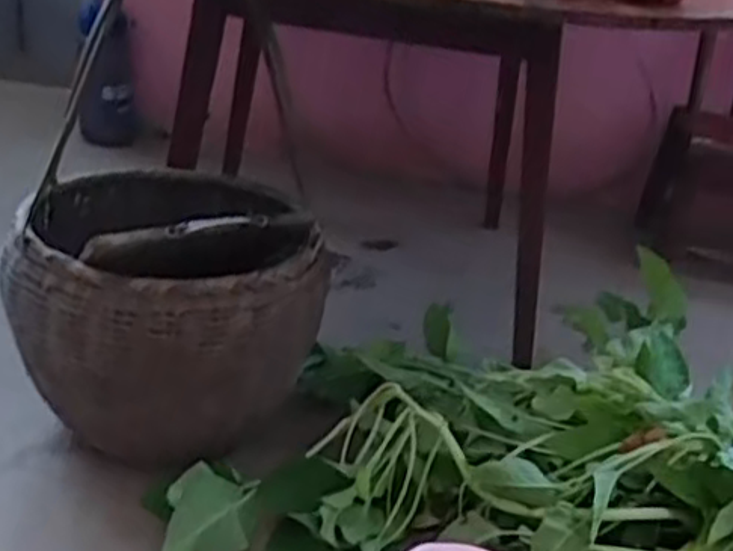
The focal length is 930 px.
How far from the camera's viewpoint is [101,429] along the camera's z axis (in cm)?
114.7

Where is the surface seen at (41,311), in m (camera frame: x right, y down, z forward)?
(-0.365, 0.041, 1.058)

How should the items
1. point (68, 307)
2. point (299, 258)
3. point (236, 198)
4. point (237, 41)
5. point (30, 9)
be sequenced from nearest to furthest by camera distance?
1. point (68, 307)
2. point (299, 258)
3. point (236, 198)
4. point (237, 41)
5. point (30, 9)

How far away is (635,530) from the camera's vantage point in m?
1.122

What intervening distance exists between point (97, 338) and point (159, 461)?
8.53 inches

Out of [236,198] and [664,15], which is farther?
[236,198]

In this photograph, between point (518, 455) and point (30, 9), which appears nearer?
point (518, 455)

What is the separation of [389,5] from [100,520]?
679 mm

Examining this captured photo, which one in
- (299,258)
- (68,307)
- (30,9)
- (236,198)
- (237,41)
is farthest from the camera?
(30,9)

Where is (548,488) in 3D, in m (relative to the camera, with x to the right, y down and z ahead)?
(0.219, 0.256, 1.101)

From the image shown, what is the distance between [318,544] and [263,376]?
212 millimetres

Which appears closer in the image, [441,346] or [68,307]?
[68,307]

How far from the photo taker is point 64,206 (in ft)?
4.053

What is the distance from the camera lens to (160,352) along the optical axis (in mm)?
1049

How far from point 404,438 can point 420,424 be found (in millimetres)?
36

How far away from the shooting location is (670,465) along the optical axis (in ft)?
3.703

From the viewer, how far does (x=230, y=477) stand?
1.164 m

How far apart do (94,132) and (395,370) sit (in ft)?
3.507

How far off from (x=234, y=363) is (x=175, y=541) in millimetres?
217

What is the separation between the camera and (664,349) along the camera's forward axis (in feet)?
4.142

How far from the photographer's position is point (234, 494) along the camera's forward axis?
3.696 feet

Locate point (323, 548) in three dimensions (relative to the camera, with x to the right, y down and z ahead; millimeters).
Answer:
(-51, 326, 1098)

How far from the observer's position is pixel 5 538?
42.19 inches
